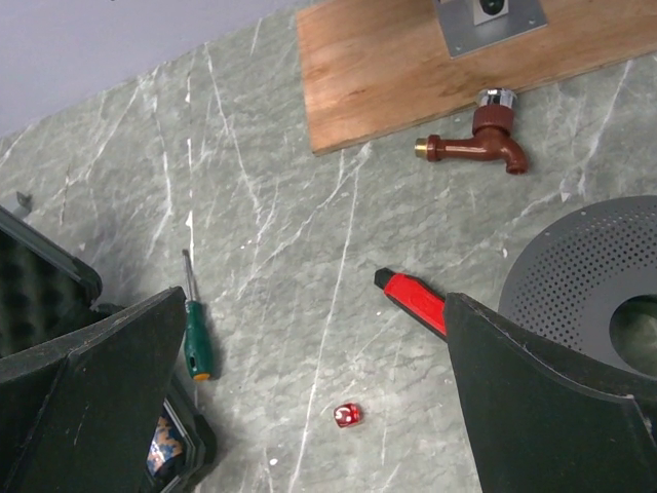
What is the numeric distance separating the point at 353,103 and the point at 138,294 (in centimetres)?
34.8

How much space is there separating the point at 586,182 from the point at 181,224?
0.449 meters

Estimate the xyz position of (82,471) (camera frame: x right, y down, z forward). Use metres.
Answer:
(-0.049, 0.045, 0.089)

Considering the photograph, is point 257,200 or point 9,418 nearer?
point 9,418

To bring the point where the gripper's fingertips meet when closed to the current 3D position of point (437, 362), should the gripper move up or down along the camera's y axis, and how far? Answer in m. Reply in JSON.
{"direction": "down", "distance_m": 0.085}

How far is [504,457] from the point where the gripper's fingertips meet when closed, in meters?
0.074

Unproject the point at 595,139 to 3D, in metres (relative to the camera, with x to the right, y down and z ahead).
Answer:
(0.248, -0.100, 0.409)

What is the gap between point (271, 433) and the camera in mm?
431

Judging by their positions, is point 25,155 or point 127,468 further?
point 25,155

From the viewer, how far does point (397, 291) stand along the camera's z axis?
414mm

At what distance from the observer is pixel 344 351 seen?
0.431 metres

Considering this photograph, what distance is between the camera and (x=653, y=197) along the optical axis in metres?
0.317

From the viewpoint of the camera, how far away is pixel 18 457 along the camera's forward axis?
0.071 m

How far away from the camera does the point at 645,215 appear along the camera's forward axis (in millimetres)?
316

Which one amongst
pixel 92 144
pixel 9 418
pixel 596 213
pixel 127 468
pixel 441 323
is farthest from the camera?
pixel 92 144

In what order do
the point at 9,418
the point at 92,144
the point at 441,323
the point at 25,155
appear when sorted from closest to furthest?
the point at 9,418, the point at 441,323, the point at 92,144, the point at 25,155

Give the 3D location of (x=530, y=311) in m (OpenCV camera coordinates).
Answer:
(0.146, 0.047, 0.322)

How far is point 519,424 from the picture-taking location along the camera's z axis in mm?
90

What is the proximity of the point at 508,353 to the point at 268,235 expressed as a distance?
42.6 cm

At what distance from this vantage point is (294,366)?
0.445m

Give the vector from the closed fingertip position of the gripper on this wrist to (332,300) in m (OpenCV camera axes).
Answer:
(0.009, 0.037, 0.304)

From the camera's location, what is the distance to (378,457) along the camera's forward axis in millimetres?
390

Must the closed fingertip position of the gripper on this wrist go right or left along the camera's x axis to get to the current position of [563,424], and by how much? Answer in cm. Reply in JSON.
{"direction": "right", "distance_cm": 4.4}

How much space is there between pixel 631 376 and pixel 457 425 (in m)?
0.326

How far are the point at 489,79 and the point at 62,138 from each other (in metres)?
0.645

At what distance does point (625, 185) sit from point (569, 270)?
0.131m

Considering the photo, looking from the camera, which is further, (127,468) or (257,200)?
(257,200)
